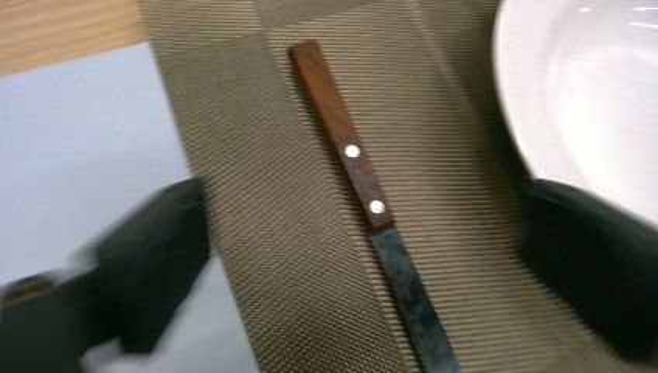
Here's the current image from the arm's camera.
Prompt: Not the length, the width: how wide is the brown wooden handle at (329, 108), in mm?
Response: 12 mm

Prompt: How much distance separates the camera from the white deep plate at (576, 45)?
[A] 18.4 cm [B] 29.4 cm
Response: [A]

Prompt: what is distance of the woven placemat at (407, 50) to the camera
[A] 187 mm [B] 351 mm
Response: [A]

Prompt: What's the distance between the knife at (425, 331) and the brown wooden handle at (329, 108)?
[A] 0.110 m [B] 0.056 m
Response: [A]

